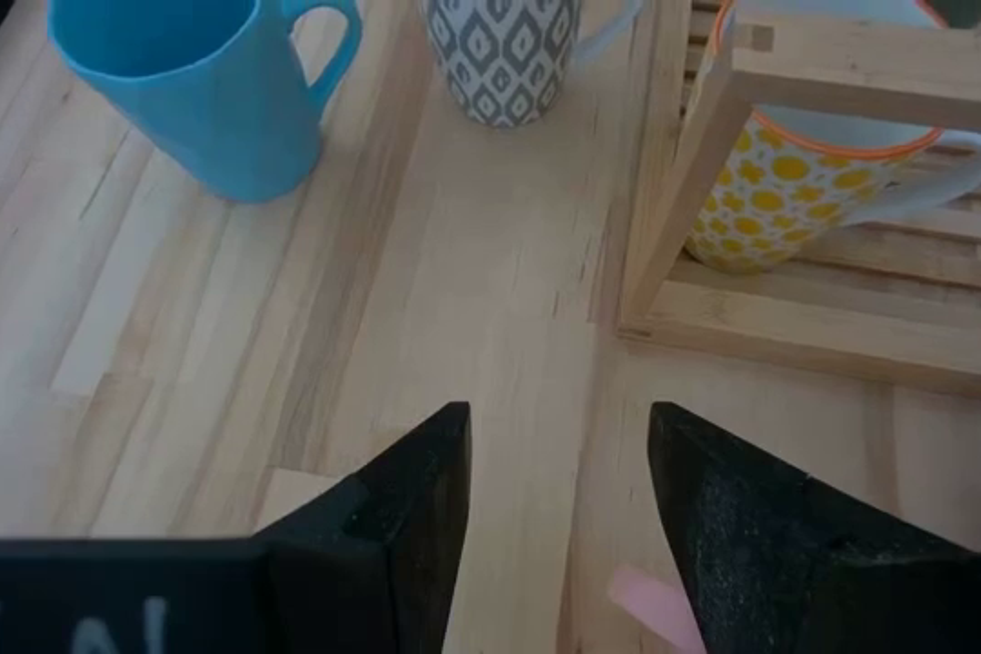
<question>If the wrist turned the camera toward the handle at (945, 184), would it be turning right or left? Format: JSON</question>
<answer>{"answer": "right"}</answer>
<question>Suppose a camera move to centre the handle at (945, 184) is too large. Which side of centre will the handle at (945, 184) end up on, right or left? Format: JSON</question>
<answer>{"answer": "left"}</answer>
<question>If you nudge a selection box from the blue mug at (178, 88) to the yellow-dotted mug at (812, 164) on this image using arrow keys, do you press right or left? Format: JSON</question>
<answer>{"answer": "right"}</answer>
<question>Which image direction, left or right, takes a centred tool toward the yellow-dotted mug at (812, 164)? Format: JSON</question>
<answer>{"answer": "right"}</answer>
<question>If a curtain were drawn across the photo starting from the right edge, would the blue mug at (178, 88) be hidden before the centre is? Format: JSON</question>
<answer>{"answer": "no"}</answer>
